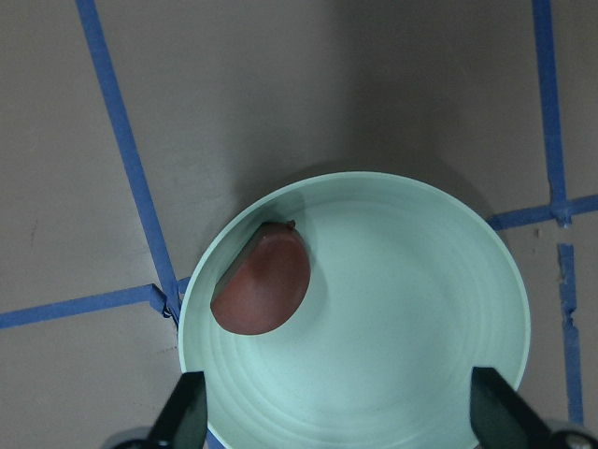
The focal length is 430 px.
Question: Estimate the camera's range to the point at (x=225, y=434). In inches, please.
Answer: Relative to the camera, the point at (x=225, y=434) sits at a depth of 10.1 in.

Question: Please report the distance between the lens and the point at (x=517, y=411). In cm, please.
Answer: The distance between the lens and the point at (x=517, y=411) is 11.7 cm.

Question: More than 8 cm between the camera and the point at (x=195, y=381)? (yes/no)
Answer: Yes.

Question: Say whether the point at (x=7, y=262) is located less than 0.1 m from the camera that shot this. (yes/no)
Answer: No.

